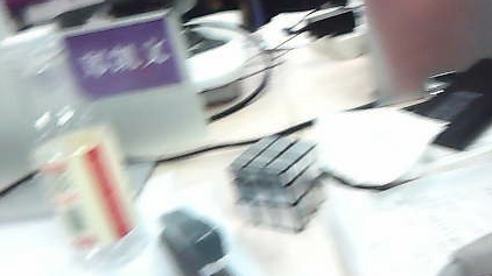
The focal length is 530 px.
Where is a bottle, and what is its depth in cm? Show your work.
Location: (77, 156)
Opposite edges: (32, 29), (115, 266)
Span in pixels = sqrt((115 - 32)^2 + (266 - 29)^2) = 251 px
Real span ≈ 20.1 cm
Distance = focal length * real span / span in pixels = 530 * 20.1 / 251 = 42.4 cm
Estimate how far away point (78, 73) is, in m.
0.601
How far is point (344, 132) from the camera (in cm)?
50.6
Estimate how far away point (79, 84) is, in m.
0.606
